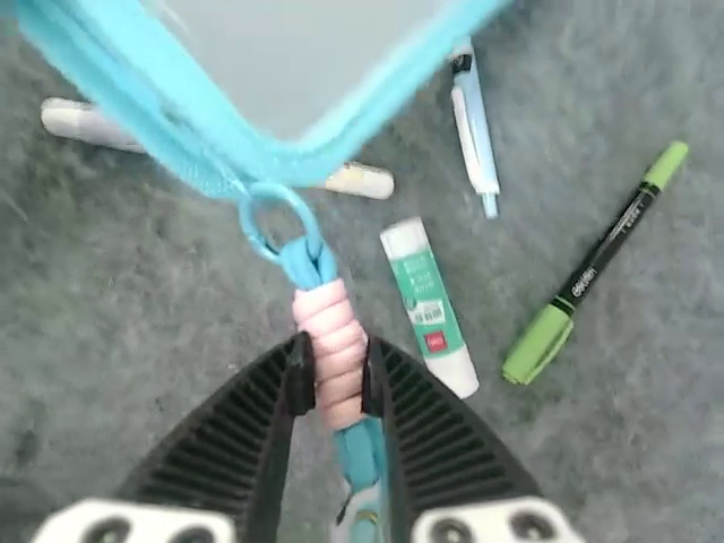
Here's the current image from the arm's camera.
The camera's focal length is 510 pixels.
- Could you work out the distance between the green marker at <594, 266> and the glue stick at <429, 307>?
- about 0.086 meters
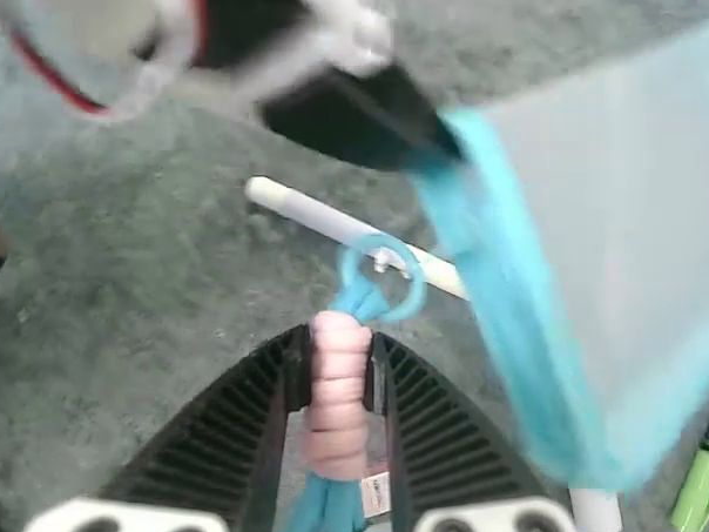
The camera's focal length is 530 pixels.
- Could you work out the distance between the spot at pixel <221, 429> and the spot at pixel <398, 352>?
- about 0.047 meters
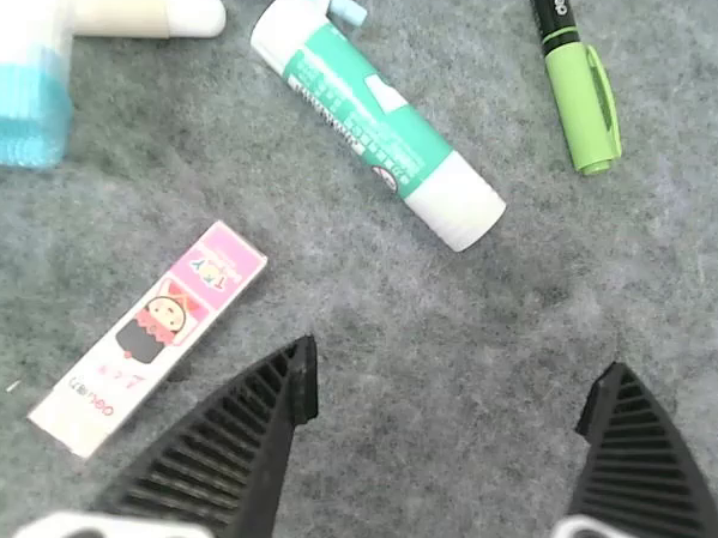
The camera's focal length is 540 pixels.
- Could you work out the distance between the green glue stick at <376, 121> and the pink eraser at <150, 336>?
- about 0.077 meters
